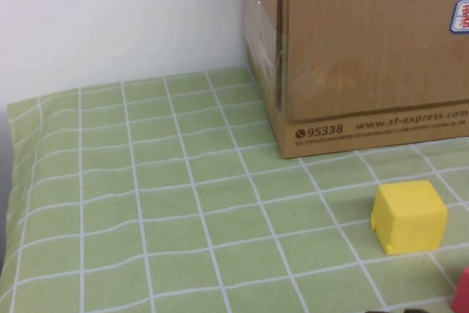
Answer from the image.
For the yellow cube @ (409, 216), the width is 5 centimeters.
